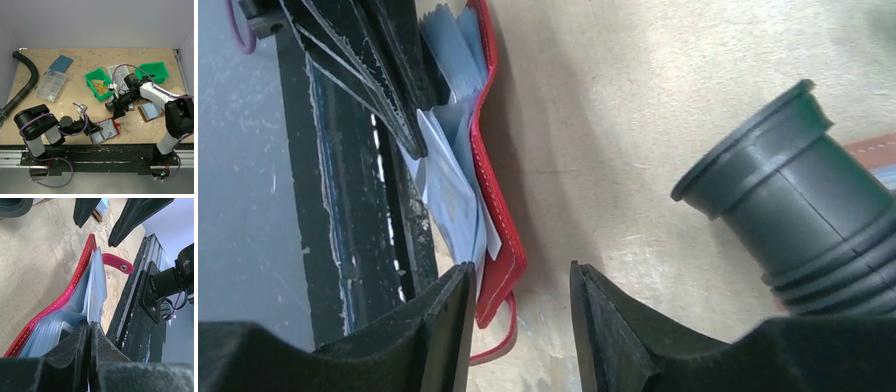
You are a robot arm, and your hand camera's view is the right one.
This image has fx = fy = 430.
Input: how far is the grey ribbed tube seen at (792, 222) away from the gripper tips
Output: roughly 0.084 metres
